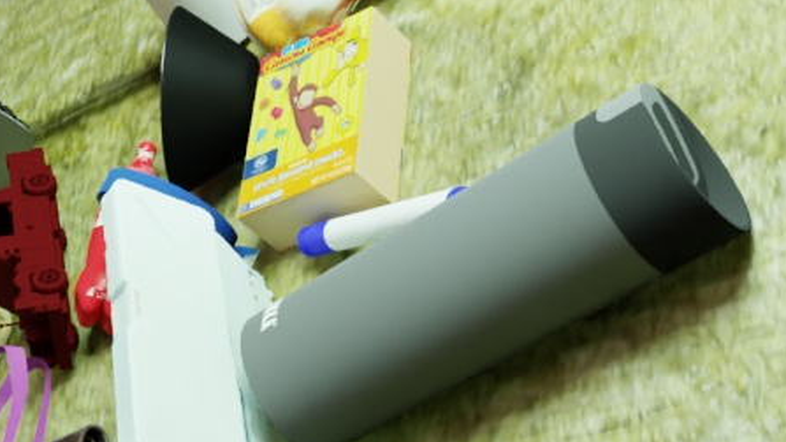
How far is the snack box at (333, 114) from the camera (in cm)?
97.4
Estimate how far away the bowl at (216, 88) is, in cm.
103.9
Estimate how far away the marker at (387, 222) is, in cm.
88.3
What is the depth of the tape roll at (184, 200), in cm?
99.5
